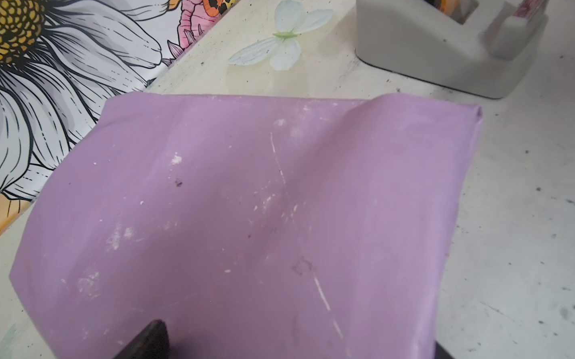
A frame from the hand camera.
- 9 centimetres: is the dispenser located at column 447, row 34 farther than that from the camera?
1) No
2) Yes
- 2
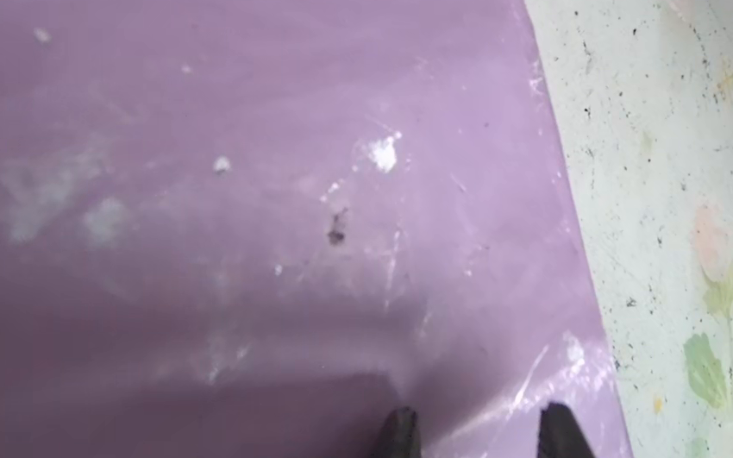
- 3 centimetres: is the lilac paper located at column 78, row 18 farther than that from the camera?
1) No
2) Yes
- 2
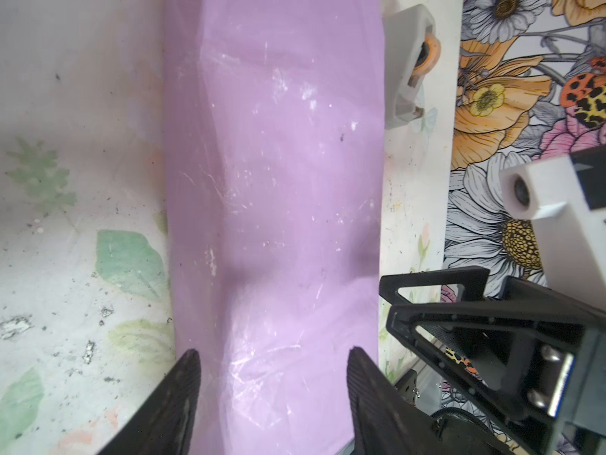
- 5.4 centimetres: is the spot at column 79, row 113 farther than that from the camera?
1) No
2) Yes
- 2
